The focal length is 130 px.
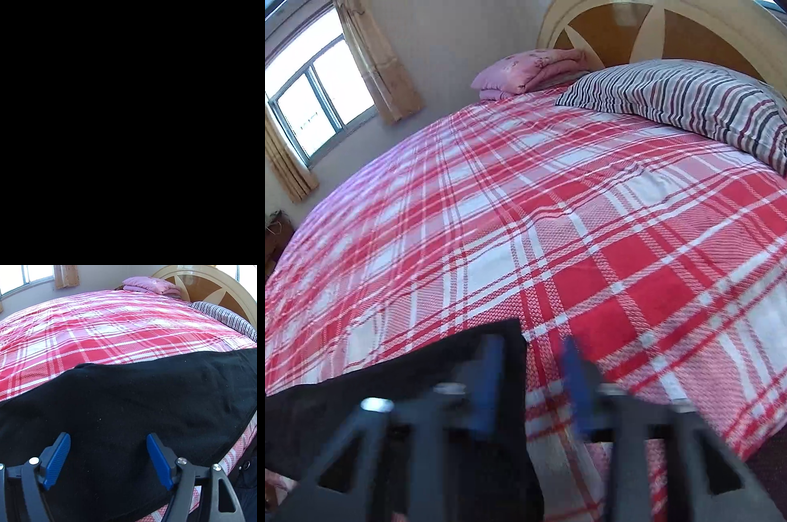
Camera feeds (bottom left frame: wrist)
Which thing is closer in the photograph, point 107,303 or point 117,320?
point 117,320

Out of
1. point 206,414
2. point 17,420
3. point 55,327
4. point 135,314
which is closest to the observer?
point 17,420

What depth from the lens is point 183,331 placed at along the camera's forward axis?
313 mm

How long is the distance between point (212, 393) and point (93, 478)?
18.1cm

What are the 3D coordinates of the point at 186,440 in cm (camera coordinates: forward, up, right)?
(11.9, -4.6, 6.0)

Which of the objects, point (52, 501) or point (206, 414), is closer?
point (52, 501)

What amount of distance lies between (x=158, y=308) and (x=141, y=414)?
0.57 m

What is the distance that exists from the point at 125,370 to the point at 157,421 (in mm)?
68

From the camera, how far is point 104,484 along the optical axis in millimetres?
86

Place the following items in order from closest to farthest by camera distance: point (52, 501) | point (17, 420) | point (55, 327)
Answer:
point (52, 501), point (17, 420), point (55, 327)

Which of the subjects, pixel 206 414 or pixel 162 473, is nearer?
pixel 162 473

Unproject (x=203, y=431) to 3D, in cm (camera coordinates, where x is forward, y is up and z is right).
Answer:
(12.6, -4.1, 8.6)

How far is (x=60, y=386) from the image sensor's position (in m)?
0.13

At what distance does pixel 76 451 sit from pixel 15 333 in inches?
18.03

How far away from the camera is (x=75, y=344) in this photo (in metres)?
0.22

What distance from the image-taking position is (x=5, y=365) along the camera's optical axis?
172 millimetres

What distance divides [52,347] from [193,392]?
0.25 meters

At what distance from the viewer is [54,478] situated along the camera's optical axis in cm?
6.1

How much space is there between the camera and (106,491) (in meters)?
0.08

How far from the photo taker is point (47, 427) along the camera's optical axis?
0.10m

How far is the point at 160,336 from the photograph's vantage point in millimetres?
269

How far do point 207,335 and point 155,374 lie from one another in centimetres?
31.4

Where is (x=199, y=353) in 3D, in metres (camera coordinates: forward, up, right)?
(0.218, 0.077, 0.138)
